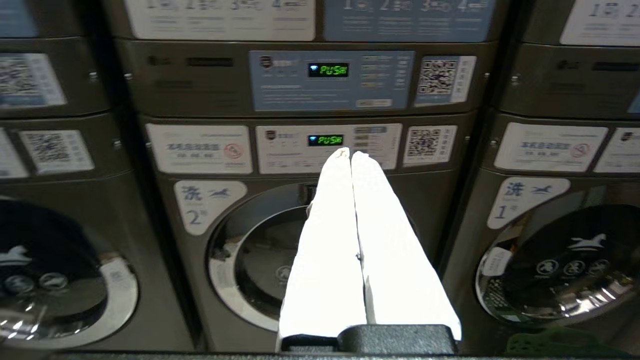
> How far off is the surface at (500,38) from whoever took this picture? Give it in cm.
60.3 cm
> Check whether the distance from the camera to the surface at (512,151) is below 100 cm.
yes
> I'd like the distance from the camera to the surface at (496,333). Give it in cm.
102.9 cm
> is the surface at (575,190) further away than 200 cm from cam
no
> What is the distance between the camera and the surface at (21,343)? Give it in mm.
884 mm
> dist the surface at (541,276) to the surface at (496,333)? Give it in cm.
25.7 cm
